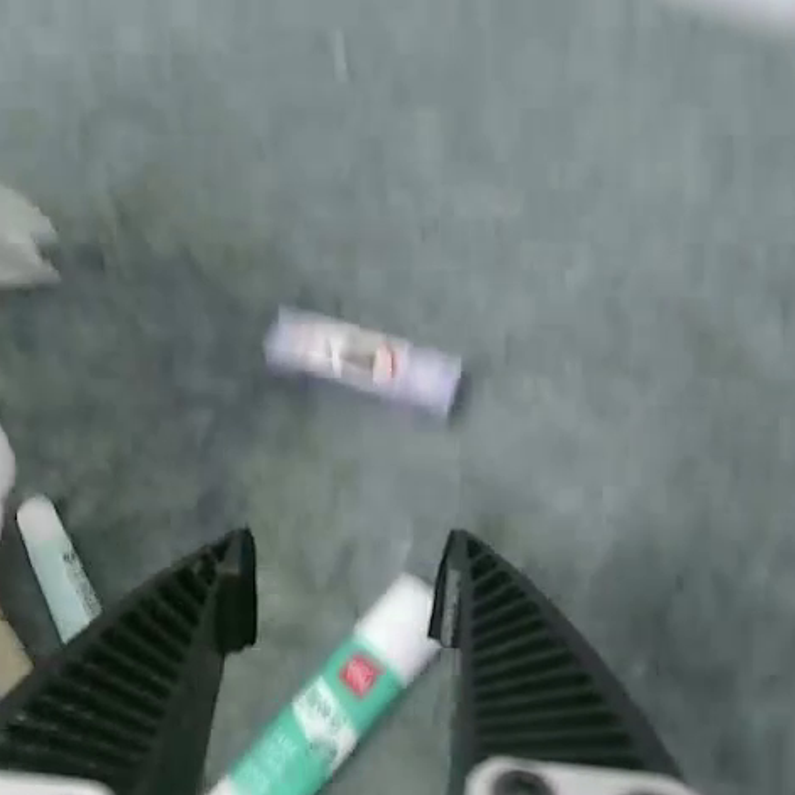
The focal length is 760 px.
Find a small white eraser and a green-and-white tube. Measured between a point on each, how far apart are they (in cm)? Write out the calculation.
Small white eraser: pixel (362, 360), depth ≈ 24.6 cm
Green-and-white tube: pixel (331, 713), depth ≈ 20.5 cm
Difference in the image plane ≈ 9.8 cm
Depth difference = 24.6 - 20.5 = 4.1 cm
Total distance = √(difference in the image plane² + depth difference²) = √(9.8² + 4.1²) = 10.6 cm
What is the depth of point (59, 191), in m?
0.33
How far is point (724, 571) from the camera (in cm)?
22.2
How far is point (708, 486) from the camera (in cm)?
23.4
